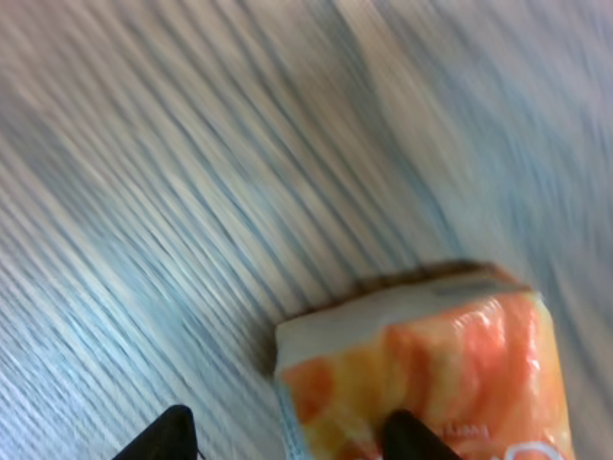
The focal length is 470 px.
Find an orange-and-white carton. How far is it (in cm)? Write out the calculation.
Location: (429, 392)
Edge pixels: (286, 437), (564, 391)
Apparent size = √((564 − 286)² + (437 − 391)²) = 282 px
Physical size ≈ 5.6 cm
Depth = focal length × physical size ÷ apparent size = 470 × 5.6 ÷ 282 = 9.3 cm
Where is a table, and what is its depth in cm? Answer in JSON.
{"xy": [53, 174], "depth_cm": 11.0}
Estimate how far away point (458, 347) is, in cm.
9.0
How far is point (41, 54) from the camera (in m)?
0.105
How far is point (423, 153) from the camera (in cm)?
10.0
